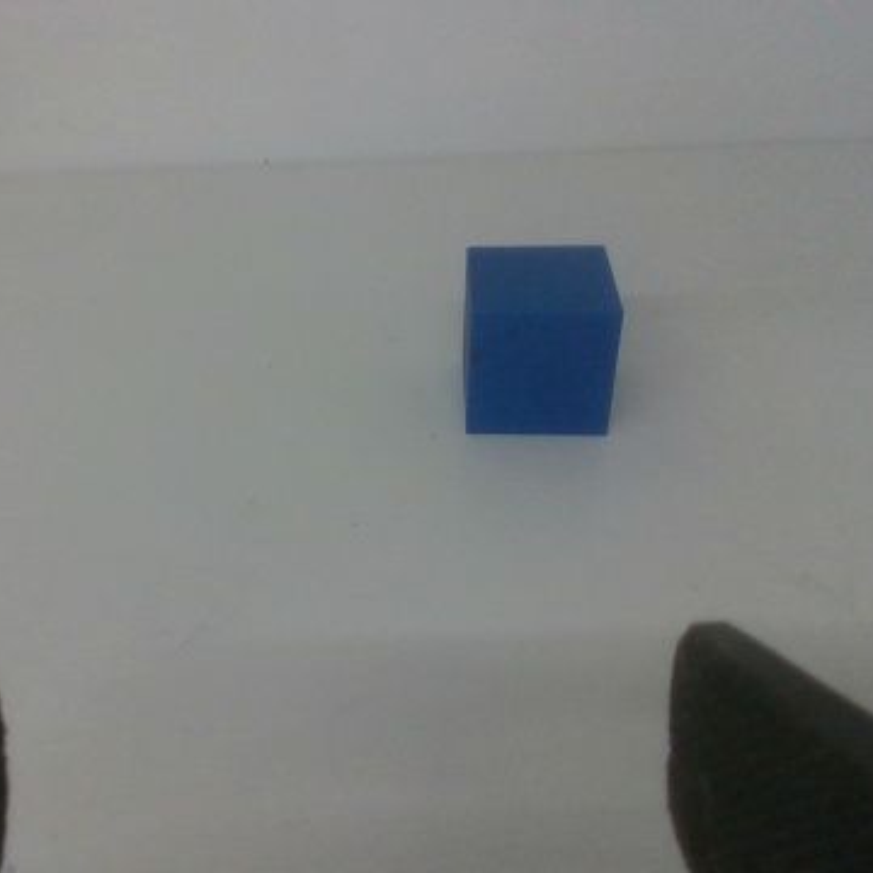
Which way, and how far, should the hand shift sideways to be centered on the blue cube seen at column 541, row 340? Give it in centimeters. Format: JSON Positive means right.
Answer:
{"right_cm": 7.2}
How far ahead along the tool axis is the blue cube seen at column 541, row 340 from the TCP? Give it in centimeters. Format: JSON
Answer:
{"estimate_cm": 24.3}
